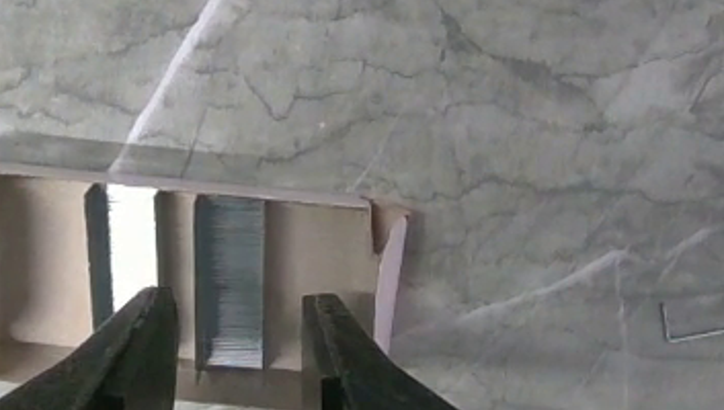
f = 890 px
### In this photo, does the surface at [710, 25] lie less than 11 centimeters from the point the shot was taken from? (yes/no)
no

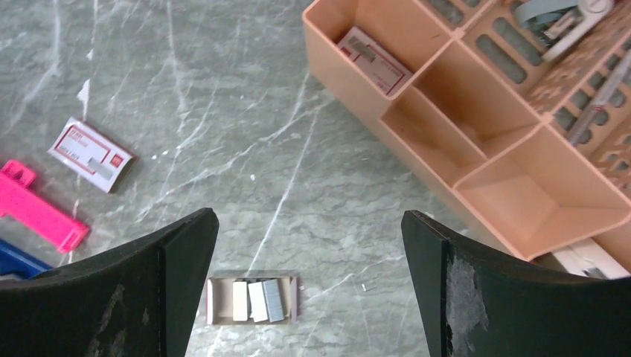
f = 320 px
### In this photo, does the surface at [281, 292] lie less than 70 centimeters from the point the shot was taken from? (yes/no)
yes

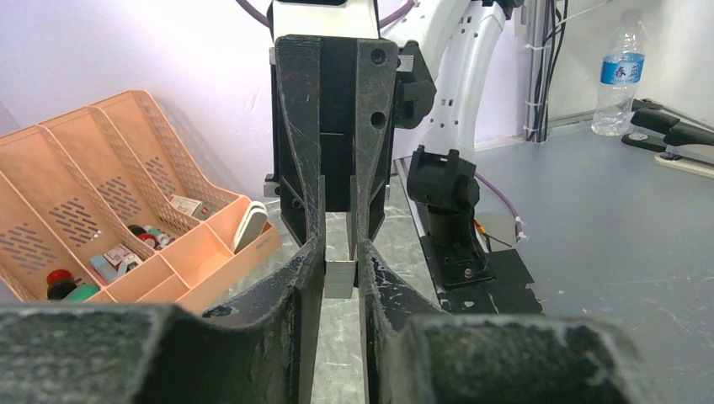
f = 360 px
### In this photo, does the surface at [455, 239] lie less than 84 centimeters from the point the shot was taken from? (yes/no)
yes

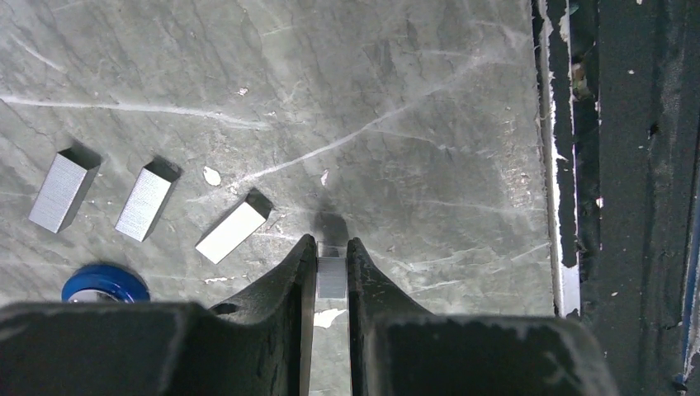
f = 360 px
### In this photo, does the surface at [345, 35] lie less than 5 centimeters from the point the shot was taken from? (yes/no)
no

